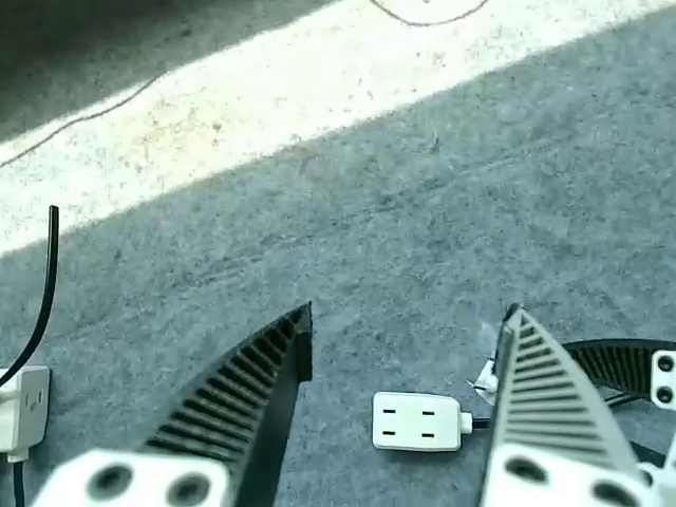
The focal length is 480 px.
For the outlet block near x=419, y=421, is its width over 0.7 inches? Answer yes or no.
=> yes
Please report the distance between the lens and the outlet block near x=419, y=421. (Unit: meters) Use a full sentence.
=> Measured from the camera, the outlet block near x=419, y=421 is 0.264 meters away.
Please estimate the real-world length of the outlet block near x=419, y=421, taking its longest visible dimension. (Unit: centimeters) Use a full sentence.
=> Along its longest axis, the outlet block near x=419, y=421 measures 5.6 centimeters.
